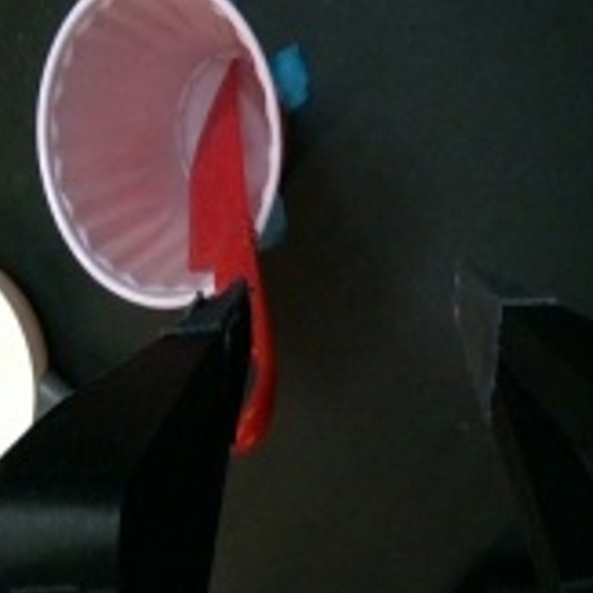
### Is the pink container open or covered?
Open

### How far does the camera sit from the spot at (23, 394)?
Looks like 14.0 inches.

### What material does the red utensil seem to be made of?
Plastic

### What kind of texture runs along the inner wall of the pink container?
Ridges or flutes

